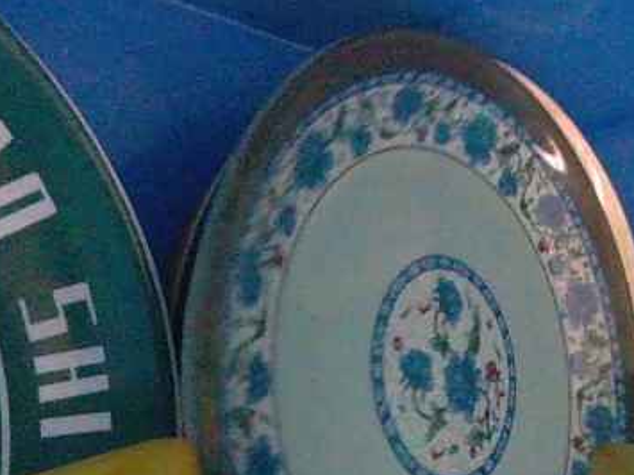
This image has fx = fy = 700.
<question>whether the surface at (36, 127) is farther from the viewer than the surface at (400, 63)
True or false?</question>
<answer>False.</answer>
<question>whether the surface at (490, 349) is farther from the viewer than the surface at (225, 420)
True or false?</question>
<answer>True.</answer>
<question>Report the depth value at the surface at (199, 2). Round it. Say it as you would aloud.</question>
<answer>Seventeen centimetres.</answer>
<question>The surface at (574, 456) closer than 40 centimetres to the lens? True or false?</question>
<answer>True.</answer>
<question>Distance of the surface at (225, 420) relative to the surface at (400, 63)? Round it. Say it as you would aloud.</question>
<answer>Nine centimetres.</answer>
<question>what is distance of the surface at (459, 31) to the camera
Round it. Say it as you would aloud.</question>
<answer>Eighteen centimetres.</answer>
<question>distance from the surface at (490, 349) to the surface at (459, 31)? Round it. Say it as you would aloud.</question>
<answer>Eight centimetres.</answer>
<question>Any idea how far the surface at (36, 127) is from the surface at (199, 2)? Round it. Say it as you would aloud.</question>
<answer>Seven centimetres.</answer>
